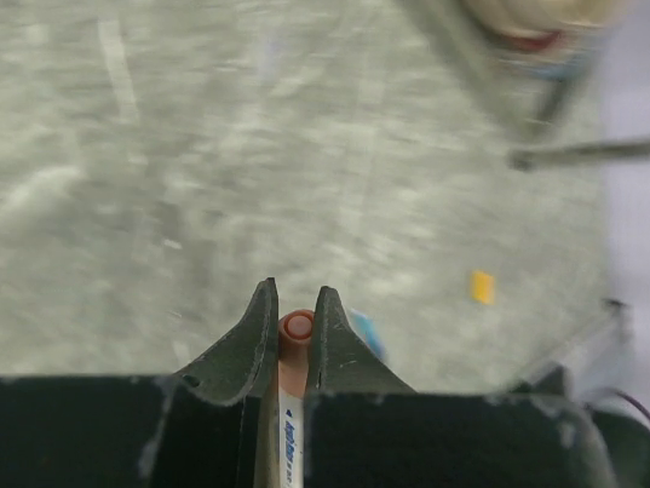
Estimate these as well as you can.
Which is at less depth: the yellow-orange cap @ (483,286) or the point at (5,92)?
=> The point at (5,92).
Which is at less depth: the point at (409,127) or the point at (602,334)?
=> The point at (409,127).
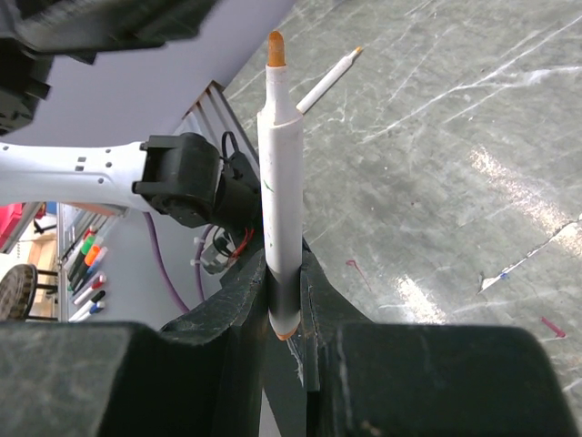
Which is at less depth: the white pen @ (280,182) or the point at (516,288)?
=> The white pen @ (280,182).
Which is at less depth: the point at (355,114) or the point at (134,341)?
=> The point at (134,341).
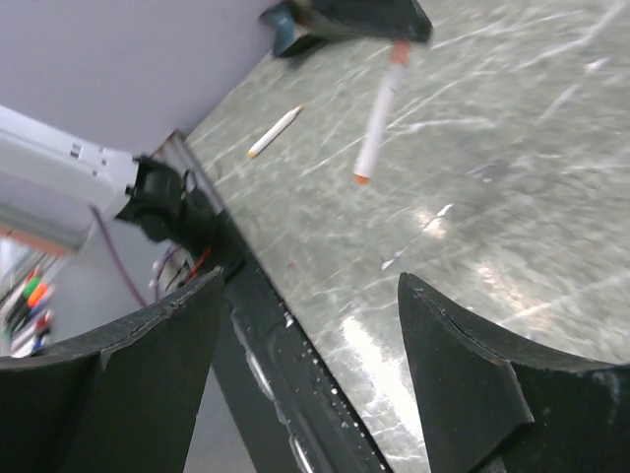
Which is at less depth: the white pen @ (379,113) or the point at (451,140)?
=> The white pen @ (379,113).
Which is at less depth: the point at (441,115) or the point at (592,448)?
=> The point at (592,448).
